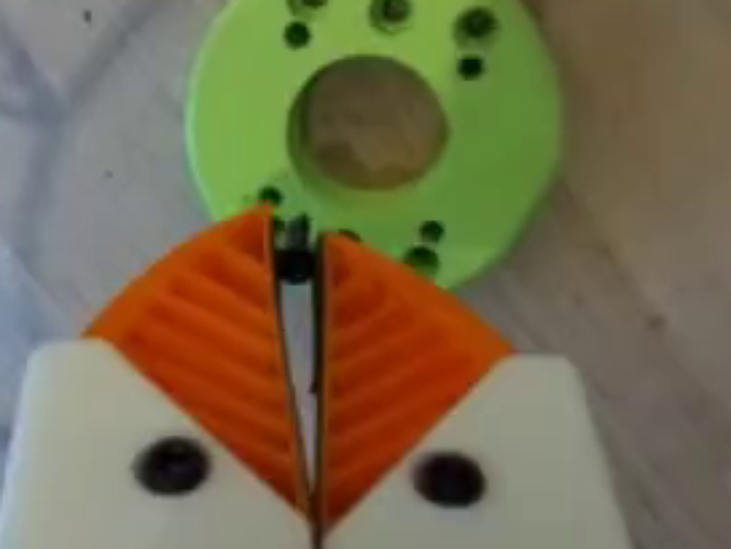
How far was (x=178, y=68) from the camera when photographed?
9.70 inches

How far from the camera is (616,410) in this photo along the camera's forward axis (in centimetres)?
27.0

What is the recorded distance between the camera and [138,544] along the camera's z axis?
0.418 ft

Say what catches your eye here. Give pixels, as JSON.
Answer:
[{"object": "green ring", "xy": [372, 119]}]

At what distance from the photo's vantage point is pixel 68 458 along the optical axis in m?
0.137

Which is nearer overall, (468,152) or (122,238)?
(468,152)

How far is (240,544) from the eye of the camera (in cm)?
13.0

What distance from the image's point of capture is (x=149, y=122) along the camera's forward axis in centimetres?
25.3

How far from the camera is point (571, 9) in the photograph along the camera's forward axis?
0.231 meters

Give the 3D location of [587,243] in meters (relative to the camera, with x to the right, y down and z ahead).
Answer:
(0.056, -0.008, 0.253)

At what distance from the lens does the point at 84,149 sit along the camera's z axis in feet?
0.847

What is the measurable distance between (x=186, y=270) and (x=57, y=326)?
0.123m

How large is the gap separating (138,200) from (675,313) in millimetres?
143

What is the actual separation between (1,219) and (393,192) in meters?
0.112

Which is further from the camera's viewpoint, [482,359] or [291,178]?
[291,178]

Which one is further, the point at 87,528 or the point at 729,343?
the point at 729,343

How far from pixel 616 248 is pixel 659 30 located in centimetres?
5.5

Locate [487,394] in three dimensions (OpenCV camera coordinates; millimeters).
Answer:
(20, 19, 163)
